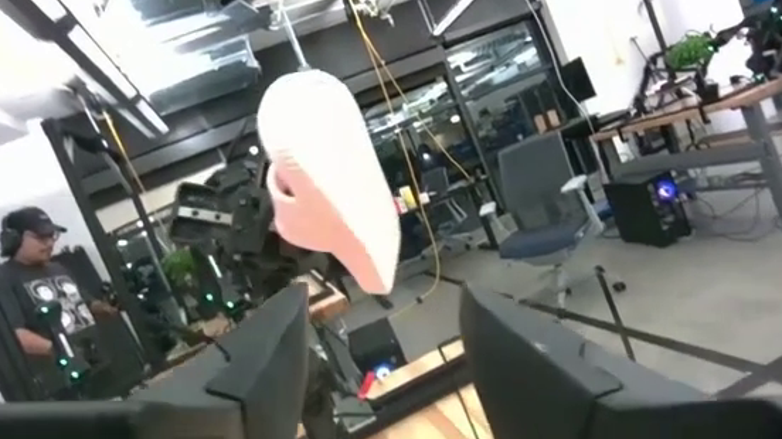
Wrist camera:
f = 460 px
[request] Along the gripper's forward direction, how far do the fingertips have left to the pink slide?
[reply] 19.0 cm
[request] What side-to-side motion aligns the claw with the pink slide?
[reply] 2.1 cm to the left
